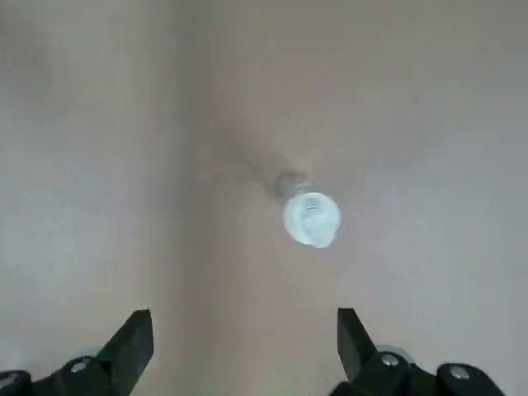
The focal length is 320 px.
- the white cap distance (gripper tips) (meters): 0.190
